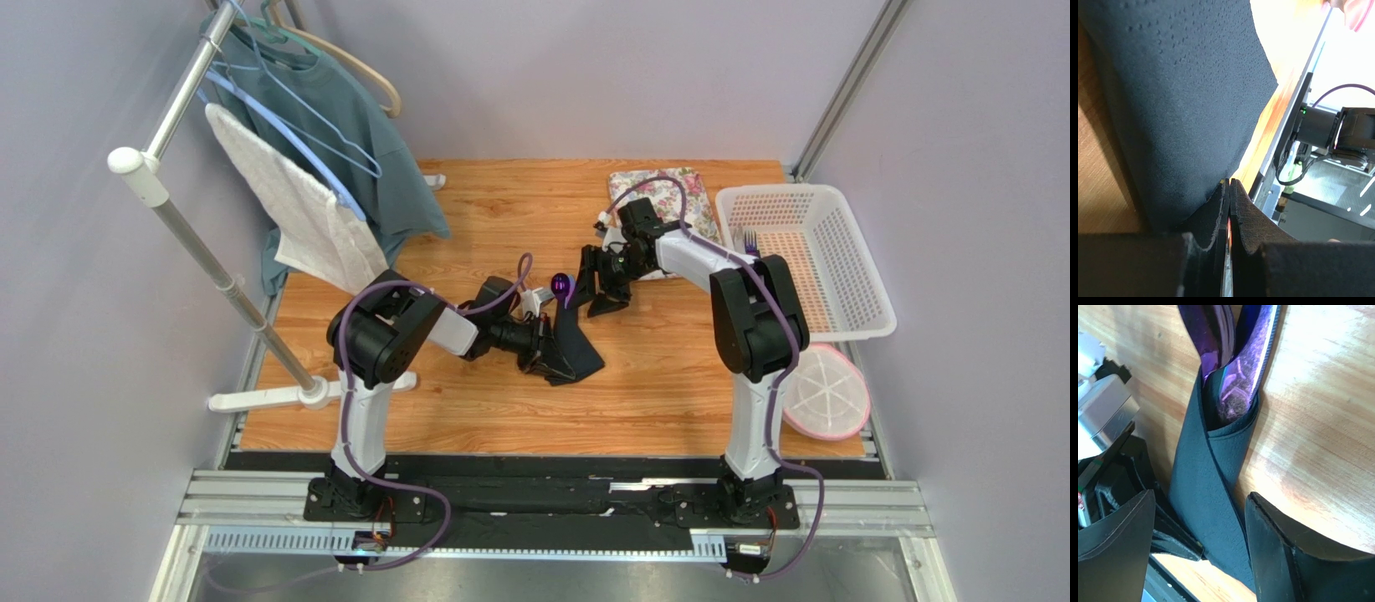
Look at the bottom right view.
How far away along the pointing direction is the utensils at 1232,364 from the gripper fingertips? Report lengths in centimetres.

approximately 4.3 centimetres

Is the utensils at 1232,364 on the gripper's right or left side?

right

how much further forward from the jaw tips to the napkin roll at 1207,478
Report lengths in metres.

approximately 0.031 metres

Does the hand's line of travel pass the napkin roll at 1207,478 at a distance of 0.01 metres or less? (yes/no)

no

